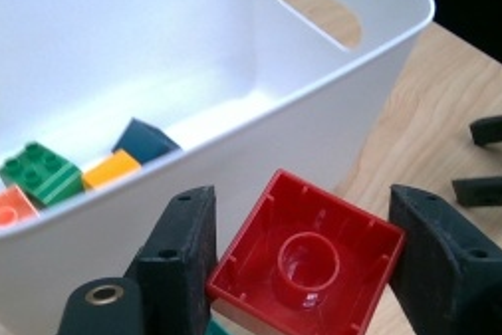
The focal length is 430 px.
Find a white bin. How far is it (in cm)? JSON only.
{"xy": [4, 52], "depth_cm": 25.6}
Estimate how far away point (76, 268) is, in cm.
15.0
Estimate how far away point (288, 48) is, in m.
0.326
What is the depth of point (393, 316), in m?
0.278
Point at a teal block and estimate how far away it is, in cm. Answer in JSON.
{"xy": [38, 171], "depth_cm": 26.9}
